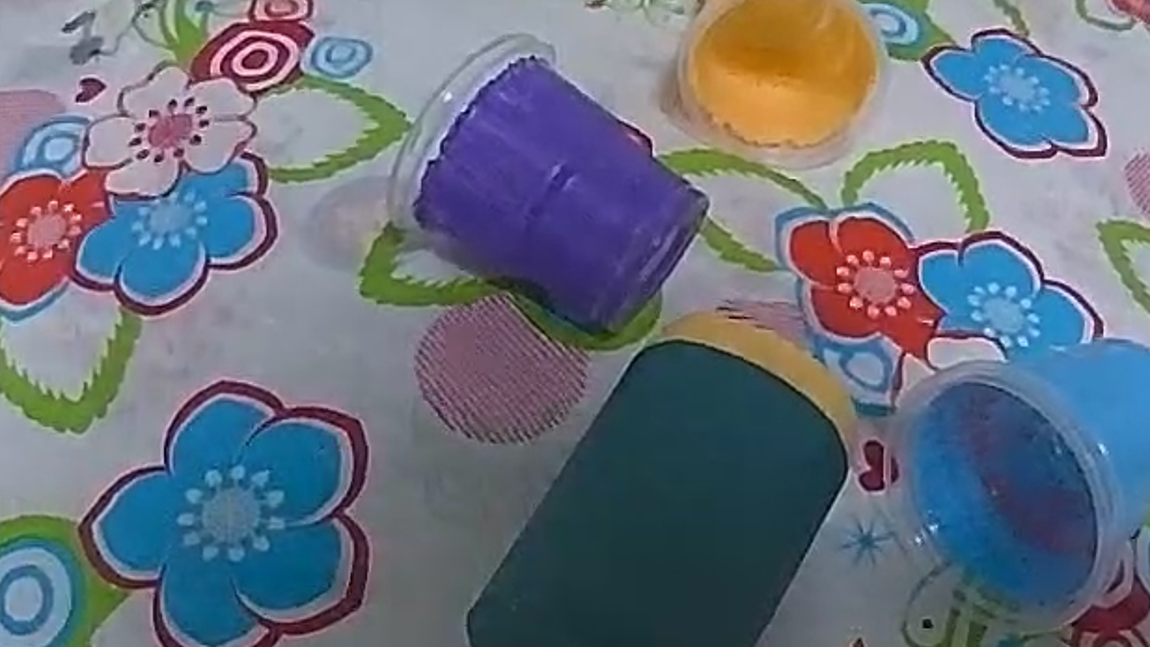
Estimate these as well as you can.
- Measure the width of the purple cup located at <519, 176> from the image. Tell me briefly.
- Probably around 6 centimeters.
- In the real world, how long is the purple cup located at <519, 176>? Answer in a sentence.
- My estimate is 9 centimeters.
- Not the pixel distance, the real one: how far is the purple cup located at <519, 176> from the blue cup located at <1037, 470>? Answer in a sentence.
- I'd say 18 centimeters.
